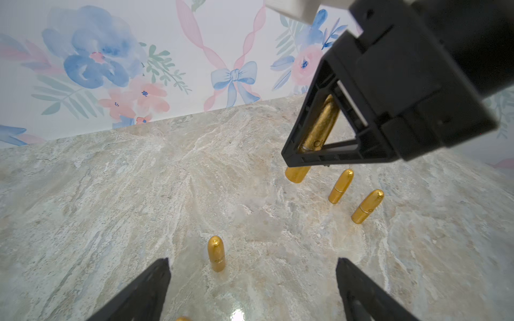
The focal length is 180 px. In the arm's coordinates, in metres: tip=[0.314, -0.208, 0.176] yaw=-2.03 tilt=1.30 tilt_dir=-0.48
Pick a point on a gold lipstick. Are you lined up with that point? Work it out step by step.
Gold lipstick: pixel (320, 130)
Spot straight below the gripper: below the picture
Error right in the picture ~ 0.045 m
Error up in the picture ~ 0.073 m
Picture right, in the arm's axes = (cos(yaw), sin(yaw)) = (cos(-2.03), sin(-2.03)) = (-0.443, -0.896)
Picture up, in the arm's axes = (-sin(yaw), cos(yaw)) = (0.896, -0.443)
Move = error right * picture right + error up * picture up = 0.045 * (-0.443, -0.896) + 0.073 * (0.896, -0.443) = (0.045, -0.073) m
New position = tip + move = (0.314, -0.208) + (0.045, -0.073) = (0.359, -0.281) m
Length of the move = sqrt(0.045**2 + (-0.073)**2) = 0.086 m
Lined up (within 0.02 m)? 0.086 >= 0.02, so no
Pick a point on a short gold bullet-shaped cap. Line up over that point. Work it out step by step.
Short gold bullet-shaped cap: pixel (295, 173)
Spot straight below the gripper: below the picture
Error right in the picture ~ 0.037 m
Error up in the picture ~ 0.072 m
Picture right, in the arm's axes = (cos(yaw), sin(yaw)) = (cos(-2.03), sin(-2.03)) = (-0.443, -0.896)
Picture up, in the arm's axes = (-sin(yaw), cos(yaw)) = (0.896, -0.443)
Move = error right * picture right + error up * picture up = 0.037 * (-0.443, -0.896) + 0.072 * (0.896, -0.443) = (0.048, -0.065) m
New position = tip + move = (0.314, -0.208) + (0.048, -0.065) = (0.362, -0.273) m
Length of the move = sqrt(0.048**2 + (-0.065)**2) = 0.081 m
Lined up to begin with (within 0.02 m)? 0.081 >= 0.02, so no
